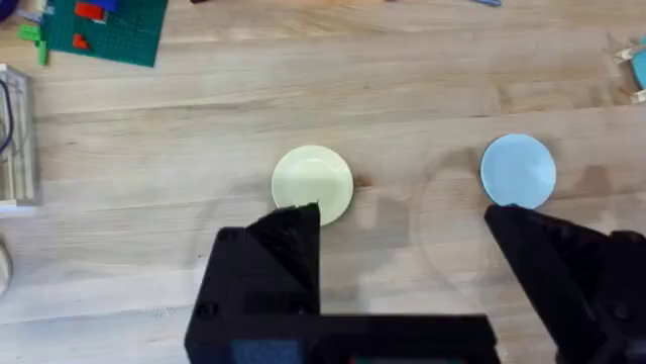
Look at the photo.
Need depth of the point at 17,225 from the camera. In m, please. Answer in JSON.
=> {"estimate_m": 0.495}
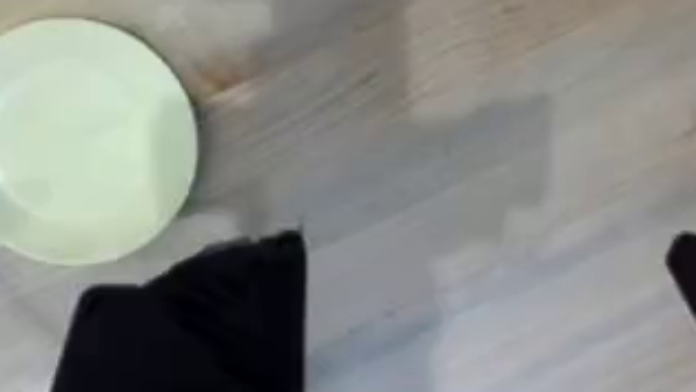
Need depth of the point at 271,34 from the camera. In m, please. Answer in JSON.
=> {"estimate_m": 0.380}
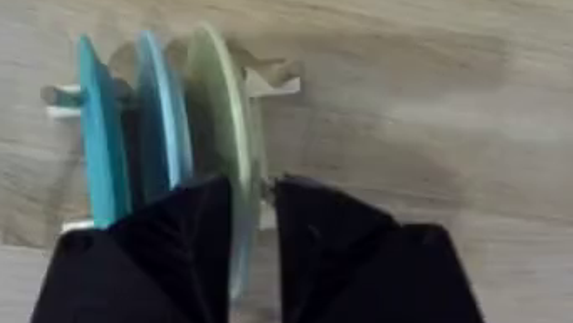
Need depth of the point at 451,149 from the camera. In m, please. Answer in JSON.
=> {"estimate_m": 0.344}
